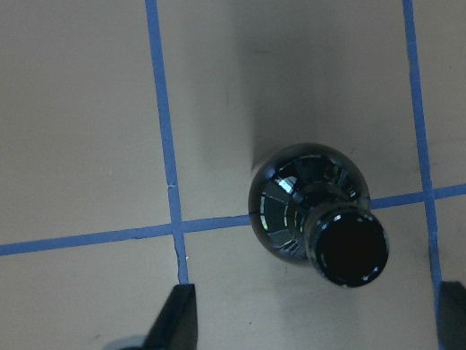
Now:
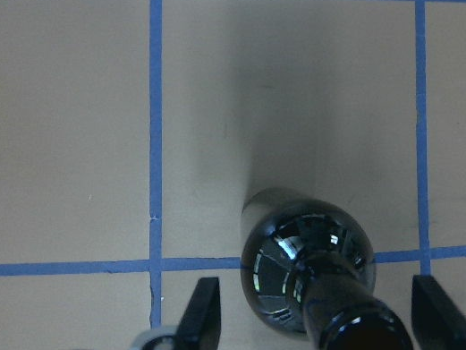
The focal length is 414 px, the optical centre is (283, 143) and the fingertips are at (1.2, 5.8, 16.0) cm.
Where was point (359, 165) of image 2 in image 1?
[357, 117]
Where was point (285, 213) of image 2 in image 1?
[284, 156]
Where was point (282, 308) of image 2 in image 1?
[289, 239]
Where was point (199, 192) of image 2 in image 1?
[210, 157]
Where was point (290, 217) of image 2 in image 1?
[288, 160]
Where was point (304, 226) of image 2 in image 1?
[302, 166]
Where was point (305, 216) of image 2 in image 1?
[302, 157]
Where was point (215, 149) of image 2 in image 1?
[219, 116]
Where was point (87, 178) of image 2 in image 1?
[105, 155]
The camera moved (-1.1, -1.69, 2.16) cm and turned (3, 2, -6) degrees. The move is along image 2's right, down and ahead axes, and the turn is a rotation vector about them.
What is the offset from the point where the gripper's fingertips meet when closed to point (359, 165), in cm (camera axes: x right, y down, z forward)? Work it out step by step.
Match in image 1: (357, 117)
Lens distortion: small
Corrected for the turn = (357, 117) rotated by (-3, -2, 6) degrees = (343, 146)
Disparity in y = 146 - 165 = -19 px
Pixels from centre = 146 - 143 = 3 px
Depth = (focal length * move down - pixels from centre * move ahead) / disparity = (414 * (-1.69) - 3 * 2.16) / (-19) = (-699.66 - 6.48) / (-19) = -706.14 / (-19) = 37.2 cm
Right of the camera = (x - centre x) * depth / focal length = (359 - 283) * 37.2 / 414 = 6.8 cm
Down from the camera = (y - centre y) * depth / focal length = (165 - 143) * 37.2 / 414 = 2.0 cm
Offset = (right, down, depth) - fingertips = (6.8, 2.0, 37.2) - (1.2, 5.8, 16.0) = (5.6, -3.8, 21.2) cm
Would the fingertips close on that exact spot? no
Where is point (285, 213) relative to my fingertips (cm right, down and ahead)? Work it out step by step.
Match in image 1: (284, 156)
Lens distortion: small
Corrected for the turn = (284, 156) rotated by (-3, -2, 6) degrees = (267, 177)
Disparity in y = 177 - 213 = -36 px
Pixels from centre = 177 - 143 = 34 px
Depth = (focal length * move down - pixels from centre * move ahead) / disparity = (414 * (-1.69) - 34 * 2.16) / (-36) = (-699.66 - 73.44) / (-36) = -773.1 / (-36) = 21.5 cm
Right of the camera = (x - centre x) * depth / focal length = (285 - 283) * 21.5 / 414 = 0.1 cm
Down from the camera = (y - centre y) * depth / focal length = (213 - 143) * 21.5 / 414 = 3.6 cm
Offset = (right, down, depth) - fingertips = (0.1, 3.6, 21.5) - (1.2, 5.8, 16.0) = (-1.1, -2.2, 5.5) cm
Would the fingertips close on that exact spot? no
